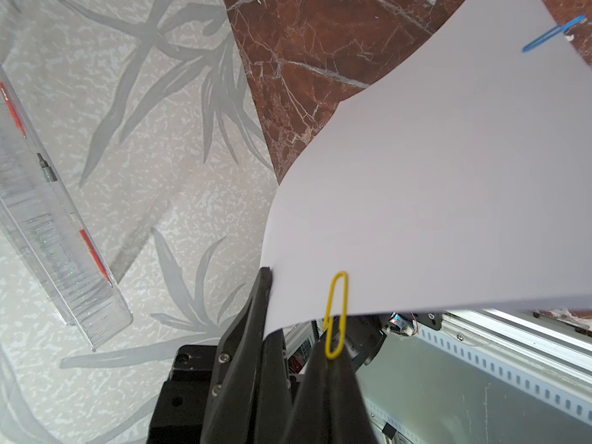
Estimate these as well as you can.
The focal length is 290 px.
If you read the image row by row starting at the bottom edge, which of the blue paperclip near (577, 20) or the yellow paperclip near (332, 355) comes up first?
=> the yellow paperclip
If the yellow paperclip near (332, 355) were moved to exactly where the blue paperclip near (577, 20) is, would it look bigger in the photo?
=> no
Which side of the yellow paperclip near (332, 355), left or right, should a spoon go if it must sit between the yellow paperclip near (332, 355) and the blue paperclip near (577, 20) in the picture?
=> right
Suppose the blue paperclip near (577, 20) is pushed on its left side, camera view. Does it slide toward the yellow paperclip near (332, 355)?
=> no
If pixel size alone were used to judge real size, would that method overestimate or underestimate the yellow paperclip near (332, 355) relative to the blue paperclip near (577, 20)?
=> overestimate
